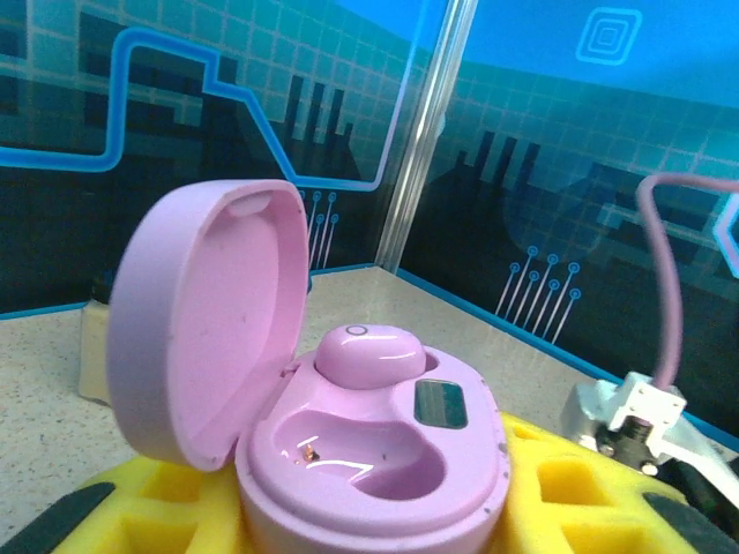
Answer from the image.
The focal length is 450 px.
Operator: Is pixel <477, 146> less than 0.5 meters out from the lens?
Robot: No.
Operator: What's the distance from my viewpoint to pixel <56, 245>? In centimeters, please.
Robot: 47.9 centimeters.
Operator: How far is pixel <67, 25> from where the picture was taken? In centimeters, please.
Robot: 41.4 centimeters.
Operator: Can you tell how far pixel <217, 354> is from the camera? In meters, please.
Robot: 0.070 meters.
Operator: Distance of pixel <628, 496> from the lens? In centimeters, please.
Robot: 5.9 centimeters.
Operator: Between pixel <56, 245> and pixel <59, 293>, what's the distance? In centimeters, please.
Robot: 5.9 centimeters.
